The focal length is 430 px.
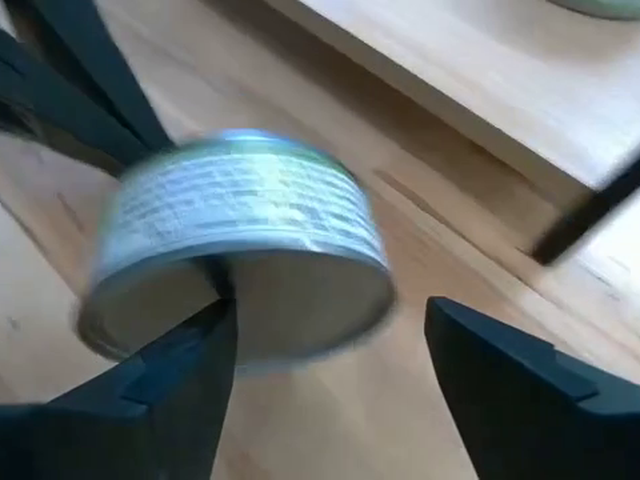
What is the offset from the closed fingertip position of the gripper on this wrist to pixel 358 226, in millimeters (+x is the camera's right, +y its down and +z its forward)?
(5, -22, -8)

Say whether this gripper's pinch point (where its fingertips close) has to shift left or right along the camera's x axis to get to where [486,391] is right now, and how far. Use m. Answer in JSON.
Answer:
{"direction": "right", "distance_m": 0.026}

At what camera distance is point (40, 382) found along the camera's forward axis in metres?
0.146

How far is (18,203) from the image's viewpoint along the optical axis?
0.182 metres

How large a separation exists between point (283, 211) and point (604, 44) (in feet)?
0.642

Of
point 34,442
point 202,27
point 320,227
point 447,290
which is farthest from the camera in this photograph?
point 202,27

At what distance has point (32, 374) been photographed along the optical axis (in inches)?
5.81

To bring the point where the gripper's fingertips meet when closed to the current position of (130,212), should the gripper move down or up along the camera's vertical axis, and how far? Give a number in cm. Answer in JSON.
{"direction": "up", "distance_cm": 2.4}

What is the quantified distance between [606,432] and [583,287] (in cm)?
15.2

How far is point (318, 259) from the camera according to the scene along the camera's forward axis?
0.091m

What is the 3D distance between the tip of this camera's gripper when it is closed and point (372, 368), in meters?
0.061

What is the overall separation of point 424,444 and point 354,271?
0.281 ft

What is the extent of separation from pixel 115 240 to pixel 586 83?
0.195 meters

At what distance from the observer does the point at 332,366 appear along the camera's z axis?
6.30 inches

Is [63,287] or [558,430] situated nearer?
[558,430]

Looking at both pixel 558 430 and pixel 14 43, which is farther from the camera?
pixel 14 43

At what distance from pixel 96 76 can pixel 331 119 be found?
13.7 cm

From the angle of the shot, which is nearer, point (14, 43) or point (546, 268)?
point (14, 43)

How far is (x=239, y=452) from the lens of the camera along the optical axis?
0.466 ft

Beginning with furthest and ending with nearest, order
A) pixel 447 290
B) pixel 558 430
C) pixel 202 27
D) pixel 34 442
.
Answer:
pixel 202 27 > pixel 447 290 > pixel 558 430 > pixel 34 442

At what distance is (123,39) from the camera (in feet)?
0.804

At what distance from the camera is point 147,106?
0.111 m

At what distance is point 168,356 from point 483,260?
0.152m

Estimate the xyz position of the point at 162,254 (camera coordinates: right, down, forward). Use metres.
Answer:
(-0.031, 0.003, 0.083)

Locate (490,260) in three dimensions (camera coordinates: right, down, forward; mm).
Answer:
(72, 9, 190)

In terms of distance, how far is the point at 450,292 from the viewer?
7.09 inches

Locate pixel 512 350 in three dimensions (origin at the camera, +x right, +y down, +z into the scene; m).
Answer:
(0.033, 0.019, 0.077)
